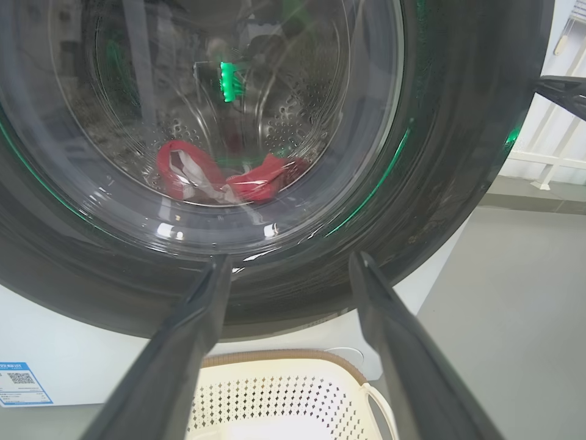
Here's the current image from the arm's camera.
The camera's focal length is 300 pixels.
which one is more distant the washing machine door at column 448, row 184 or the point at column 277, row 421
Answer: It would be the point at column 277, row 421.
